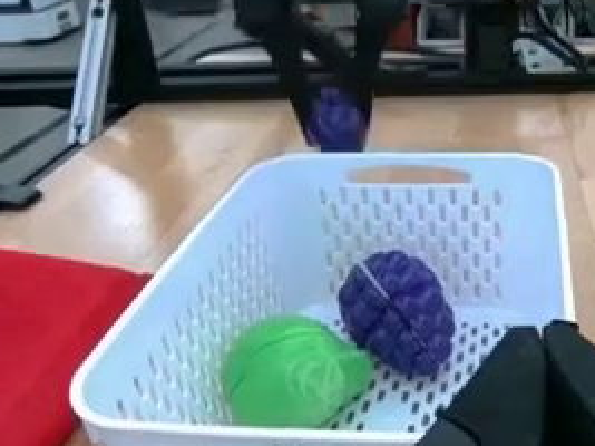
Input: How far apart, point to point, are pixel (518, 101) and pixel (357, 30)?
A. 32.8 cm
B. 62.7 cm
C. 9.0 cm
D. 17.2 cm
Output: A. 32.8 cm
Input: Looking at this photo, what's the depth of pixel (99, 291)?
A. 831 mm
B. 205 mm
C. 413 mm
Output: C. 413 mm
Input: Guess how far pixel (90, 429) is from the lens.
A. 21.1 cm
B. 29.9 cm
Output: A. 21.1 cm
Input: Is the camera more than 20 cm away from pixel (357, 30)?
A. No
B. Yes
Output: B. Yes
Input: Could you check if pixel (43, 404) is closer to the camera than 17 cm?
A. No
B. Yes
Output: A. No
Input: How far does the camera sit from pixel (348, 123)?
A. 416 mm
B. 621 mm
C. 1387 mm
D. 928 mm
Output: A. 416 mm
